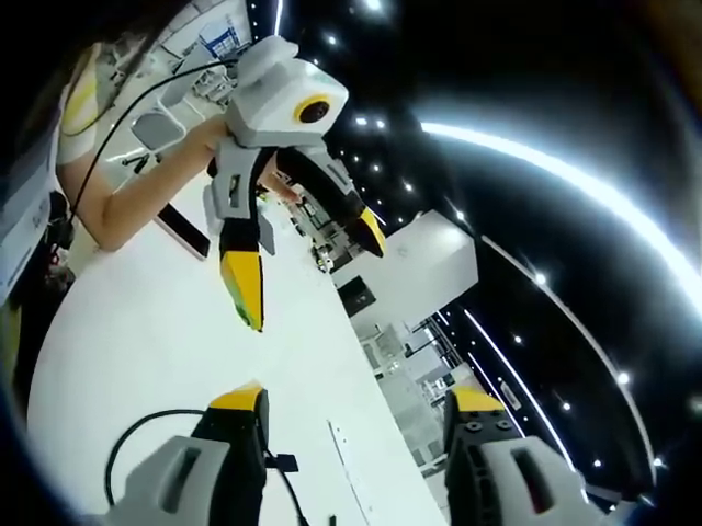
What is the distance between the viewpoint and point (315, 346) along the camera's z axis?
76.4 cm

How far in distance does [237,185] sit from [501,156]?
2958 millimetres

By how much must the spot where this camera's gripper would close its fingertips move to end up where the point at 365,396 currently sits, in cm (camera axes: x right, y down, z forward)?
(4.1, 44.0, 75.6)

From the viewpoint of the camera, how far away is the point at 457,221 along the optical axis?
3.350 metres

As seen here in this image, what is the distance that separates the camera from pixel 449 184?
10.493 ft

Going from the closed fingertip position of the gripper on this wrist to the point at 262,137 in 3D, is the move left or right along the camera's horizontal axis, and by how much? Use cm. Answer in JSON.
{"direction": "left", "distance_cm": 7.4}

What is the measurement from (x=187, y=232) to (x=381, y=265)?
3.137m

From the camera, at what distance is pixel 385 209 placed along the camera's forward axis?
5.130 metres

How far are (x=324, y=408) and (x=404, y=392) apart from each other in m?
2.020

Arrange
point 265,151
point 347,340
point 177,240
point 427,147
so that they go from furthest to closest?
point 427,147 → point 347,340 → point 177,240 → point 265,151

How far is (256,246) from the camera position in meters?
0.135

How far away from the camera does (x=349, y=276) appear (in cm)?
355.4

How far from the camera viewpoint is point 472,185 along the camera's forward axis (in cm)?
277.8

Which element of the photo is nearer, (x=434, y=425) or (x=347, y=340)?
(x=347, y=340)

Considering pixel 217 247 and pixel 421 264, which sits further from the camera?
pixel 421 264

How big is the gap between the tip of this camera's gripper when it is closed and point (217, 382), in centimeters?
31.6

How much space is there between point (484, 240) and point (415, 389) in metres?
2.157

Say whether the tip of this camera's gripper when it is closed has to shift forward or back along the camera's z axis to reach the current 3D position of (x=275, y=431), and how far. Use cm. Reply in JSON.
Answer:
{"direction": "forward", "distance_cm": 21.7}

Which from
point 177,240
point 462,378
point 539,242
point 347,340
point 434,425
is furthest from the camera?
point 462,378

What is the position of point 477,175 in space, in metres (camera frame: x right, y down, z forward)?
(1.676, -1.386, 2.570)

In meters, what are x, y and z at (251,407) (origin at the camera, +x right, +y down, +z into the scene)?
(-0.042, 0.054, 0.079)

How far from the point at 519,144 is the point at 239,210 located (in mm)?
2181

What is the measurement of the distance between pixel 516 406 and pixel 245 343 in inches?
239.40

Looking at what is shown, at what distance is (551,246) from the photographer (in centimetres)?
201.7

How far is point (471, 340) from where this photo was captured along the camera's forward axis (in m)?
5.066

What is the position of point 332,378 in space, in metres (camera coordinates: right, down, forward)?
(-0.069, 0.336, 0.723)
